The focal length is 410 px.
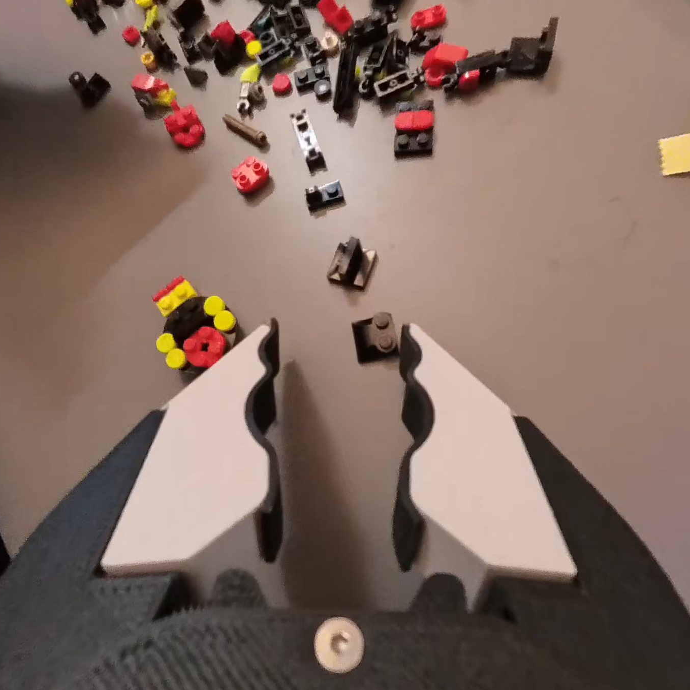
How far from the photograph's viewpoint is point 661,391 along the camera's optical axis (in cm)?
13.6

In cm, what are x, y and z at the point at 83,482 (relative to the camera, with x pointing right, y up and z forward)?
(-4.8, -2.6, 7.4)

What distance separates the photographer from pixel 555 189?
0.531 ft

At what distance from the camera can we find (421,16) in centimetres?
19.0

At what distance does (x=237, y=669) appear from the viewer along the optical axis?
0.046 meters

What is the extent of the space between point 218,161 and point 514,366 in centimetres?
16.0

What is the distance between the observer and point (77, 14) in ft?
0.781

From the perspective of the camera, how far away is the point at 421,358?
0.112 m

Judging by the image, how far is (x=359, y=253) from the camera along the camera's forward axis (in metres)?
0.166

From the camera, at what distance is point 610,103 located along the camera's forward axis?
0.167 metres

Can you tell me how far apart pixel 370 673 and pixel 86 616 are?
1.55 inches

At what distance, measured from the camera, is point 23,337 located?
190mm

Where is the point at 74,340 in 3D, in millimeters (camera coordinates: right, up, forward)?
(-122, 1, 185)

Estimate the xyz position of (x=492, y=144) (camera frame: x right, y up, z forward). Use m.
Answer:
(0.061, 0.081, 0.172)
